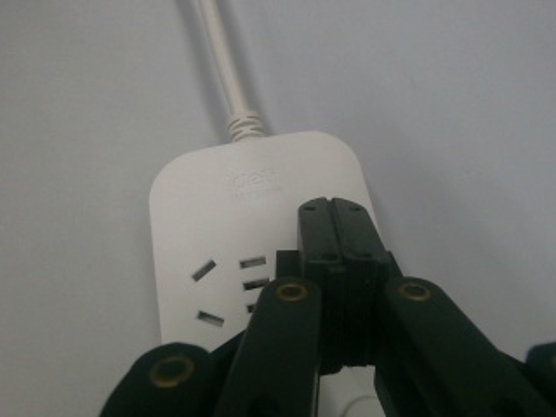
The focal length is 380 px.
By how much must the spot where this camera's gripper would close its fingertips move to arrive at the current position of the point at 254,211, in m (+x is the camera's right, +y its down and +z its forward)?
(-0.018, -0.006, 0.001)

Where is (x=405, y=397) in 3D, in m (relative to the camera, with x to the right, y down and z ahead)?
(0.021, 0.030, 0.060)

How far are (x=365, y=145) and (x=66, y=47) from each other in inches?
5.57

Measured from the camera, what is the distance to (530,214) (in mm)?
146

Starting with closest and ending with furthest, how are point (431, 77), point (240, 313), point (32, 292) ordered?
point (240, 313) < point (32, 292) < point (431, 77)

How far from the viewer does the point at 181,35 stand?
0.17 metres

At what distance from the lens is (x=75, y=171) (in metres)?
0.15

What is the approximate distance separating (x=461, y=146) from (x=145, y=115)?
0.13m

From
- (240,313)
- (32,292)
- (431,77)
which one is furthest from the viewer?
(431,77)

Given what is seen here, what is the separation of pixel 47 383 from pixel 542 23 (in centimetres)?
25.5

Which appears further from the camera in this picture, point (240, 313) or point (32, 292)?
point (32, 292)

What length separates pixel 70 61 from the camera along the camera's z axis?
0.17 metres

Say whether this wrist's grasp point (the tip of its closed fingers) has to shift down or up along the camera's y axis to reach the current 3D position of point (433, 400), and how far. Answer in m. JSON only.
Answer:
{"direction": "down", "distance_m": 0.019}

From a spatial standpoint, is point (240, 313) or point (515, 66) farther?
point (515, 66)

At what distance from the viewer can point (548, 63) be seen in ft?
0.55

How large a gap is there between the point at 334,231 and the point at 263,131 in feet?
0.21

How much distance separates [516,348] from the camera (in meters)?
0.13

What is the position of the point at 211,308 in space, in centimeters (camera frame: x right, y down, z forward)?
(-1.9, 2.8, 10.5)

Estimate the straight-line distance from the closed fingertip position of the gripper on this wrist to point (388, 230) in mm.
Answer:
45

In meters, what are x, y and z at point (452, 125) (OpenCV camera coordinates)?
(0.074, -0.035, 0.158)

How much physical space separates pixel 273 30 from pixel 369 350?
151mm

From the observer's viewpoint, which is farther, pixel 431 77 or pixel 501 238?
pixel 431 77

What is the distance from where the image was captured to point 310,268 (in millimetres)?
73

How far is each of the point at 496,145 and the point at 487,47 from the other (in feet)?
0.17

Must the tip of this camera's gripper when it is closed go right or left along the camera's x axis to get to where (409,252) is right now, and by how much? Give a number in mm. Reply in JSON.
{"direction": "right", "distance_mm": 38}

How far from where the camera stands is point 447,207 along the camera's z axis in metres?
0.15

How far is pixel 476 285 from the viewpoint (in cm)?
13.8
